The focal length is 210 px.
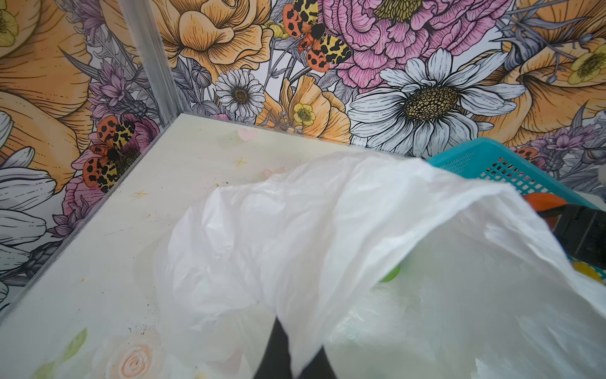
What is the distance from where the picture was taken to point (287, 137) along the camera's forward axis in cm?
55.3

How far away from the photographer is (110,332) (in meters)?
0.278

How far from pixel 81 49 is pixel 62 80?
60 mm

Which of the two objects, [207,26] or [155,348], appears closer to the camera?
[155,348]

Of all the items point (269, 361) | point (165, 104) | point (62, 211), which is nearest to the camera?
point (269, 361)

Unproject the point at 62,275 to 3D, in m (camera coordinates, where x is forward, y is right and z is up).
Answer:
(0.311, -0.341, -0.128)

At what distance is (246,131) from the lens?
0.549m

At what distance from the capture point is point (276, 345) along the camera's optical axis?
0.200ft

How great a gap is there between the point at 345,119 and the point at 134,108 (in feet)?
1.614

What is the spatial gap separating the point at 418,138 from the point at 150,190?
2.041 ft

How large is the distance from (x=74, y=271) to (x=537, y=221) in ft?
1.624

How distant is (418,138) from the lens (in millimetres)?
543

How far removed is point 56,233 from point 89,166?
4.65 inches

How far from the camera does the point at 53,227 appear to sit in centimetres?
36.0

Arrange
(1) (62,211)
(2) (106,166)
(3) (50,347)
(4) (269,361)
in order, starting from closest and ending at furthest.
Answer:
(4) (269,361) < (3) (50,347) < (1) (62,211) < (2) (106,166)

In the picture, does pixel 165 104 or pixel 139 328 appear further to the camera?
pixel 165 104

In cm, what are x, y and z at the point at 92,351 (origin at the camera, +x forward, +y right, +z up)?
(26.5, -25.2, -19.7)

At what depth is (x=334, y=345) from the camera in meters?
0.294

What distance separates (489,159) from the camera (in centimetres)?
45.8

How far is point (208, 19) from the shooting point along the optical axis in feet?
1.424

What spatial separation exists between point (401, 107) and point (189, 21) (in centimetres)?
49.5

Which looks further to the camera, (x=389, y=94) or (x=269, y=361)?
(x=389, y=94)

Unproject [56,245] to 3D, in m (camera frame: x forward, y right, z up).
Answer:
(0.369, -0.415, -0.103)
